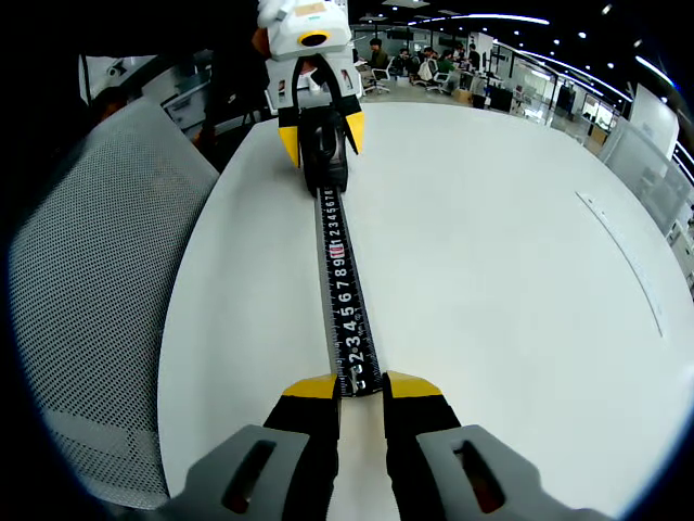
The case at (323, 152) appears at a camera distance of 19.9 cm.
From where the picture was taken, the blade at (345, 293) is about 14.6 cm away.
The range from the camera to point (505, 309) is 14.5 cm.
